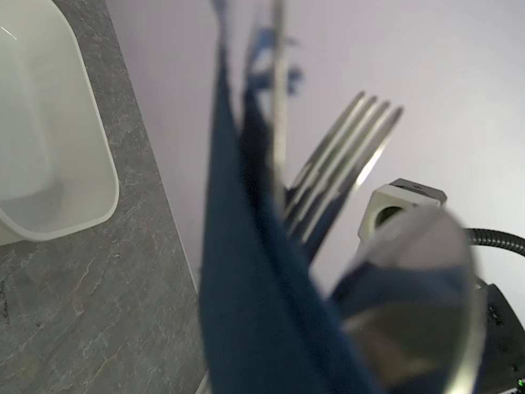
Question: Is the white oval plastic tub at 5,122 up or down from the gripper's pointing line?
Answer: down

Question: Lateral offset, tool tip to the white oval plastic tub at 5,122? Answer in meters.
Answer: 0.271 meters left

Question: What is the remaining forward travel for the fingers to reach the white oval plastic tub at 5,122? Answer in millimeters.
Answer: 287 millimeters

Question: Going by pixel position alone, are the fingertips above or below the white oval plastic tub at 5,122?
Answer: below

